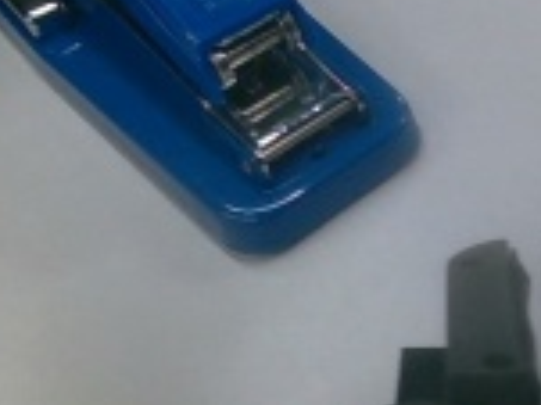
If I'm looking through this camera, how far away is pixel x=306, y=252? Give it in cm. around 16.1 cm
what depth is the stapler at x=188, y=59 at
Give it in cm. around 15.9 cm
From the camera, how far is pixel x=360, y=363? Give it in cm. around 14.2 cm
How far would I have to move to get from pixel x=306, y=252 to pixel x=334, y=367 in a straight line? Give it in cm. around 2.7 cm
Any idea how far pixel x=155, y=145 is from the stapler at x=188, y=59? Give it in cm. around 2.5 cm
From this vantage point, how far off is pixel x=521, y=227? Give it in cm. around 15.2 cm
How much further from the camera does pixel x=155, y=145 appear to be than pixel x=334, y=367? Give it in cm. around 3.4 cm
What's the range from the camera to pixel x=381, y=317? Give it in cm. around 14.8 cm
